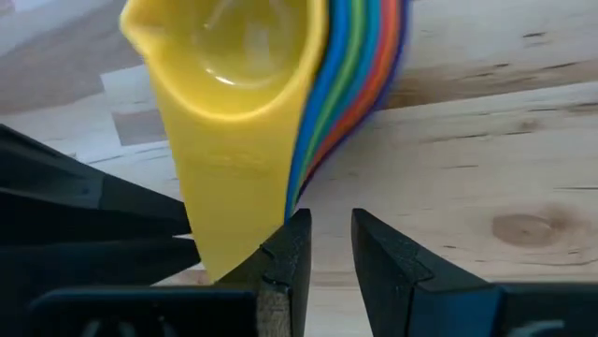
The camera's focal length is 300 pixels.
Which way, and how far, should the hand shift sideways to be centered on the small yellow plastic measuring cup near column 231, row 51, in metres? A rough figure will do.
0.03 m left, roughly.

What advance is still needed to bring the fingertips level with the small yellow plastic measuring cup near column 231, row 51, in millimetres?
The small yellow plastic measuring cup near column 231, row 51 is 7 mm ahead.

